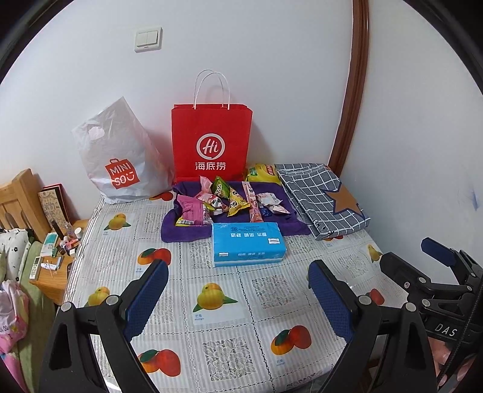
how long is the thing, the blue tissue pack
=> Around 6.0in
Say how far the yellow packet near (237, 202) is from the red paper bag near (210, 134).
=> Around 8.3in
If I'm looking through this camera, how far away is the purple towel?
=> Around 18.6in
Please work out how wide the blue tissue pack is.
=> Around 3.6in
